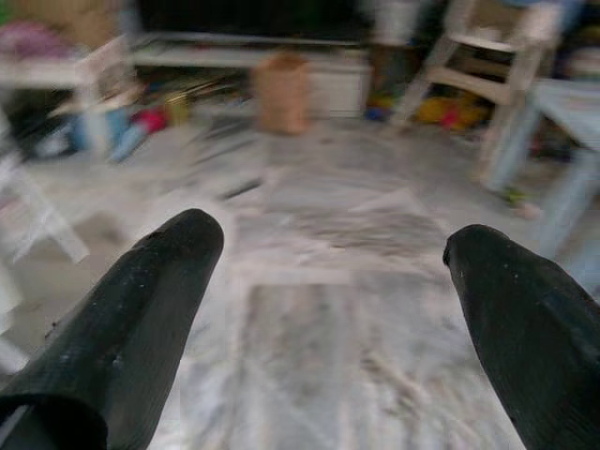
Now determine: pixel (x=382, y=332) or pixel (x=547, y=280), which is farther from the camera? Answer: pixel (x=382, y=332)
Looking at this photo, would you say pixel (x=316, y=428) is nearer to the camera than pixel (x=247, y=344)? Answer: yes
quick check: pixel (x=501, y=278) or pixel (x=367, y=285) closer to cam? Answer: pixel (x=501, y=278)
